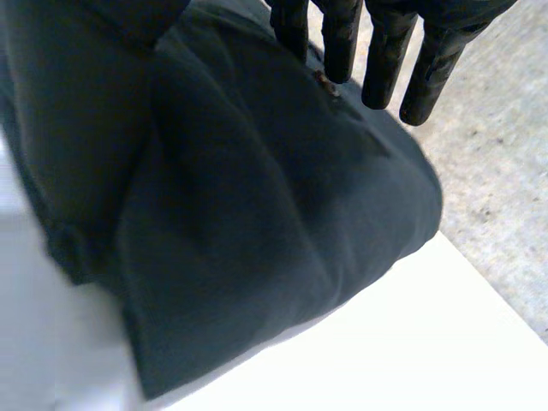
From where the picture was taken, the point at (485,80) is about 0.549 metres away.
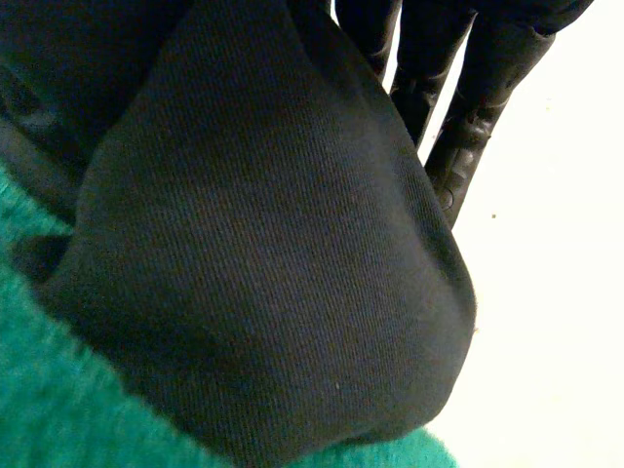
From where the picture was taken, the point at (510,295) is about 0.447 metres away.
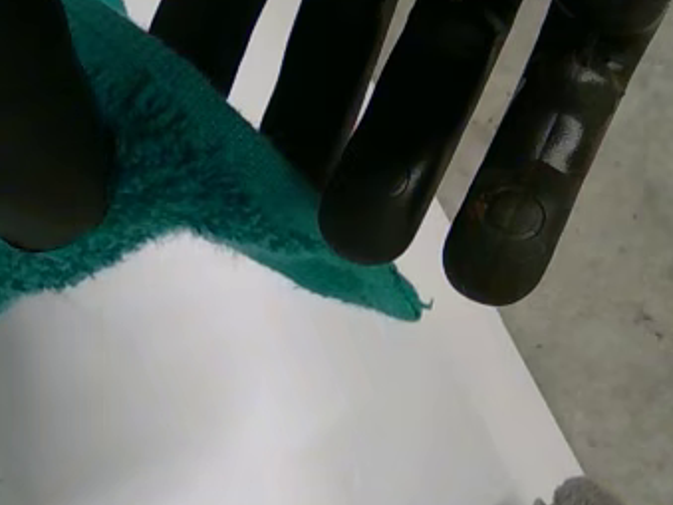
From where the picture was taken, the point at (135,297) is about 0.314 metres away.
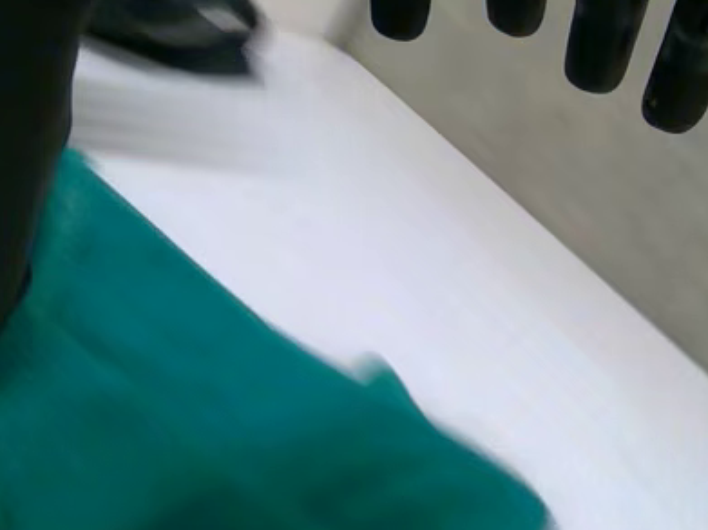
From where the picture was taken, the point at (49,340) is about 0.275 metres away.
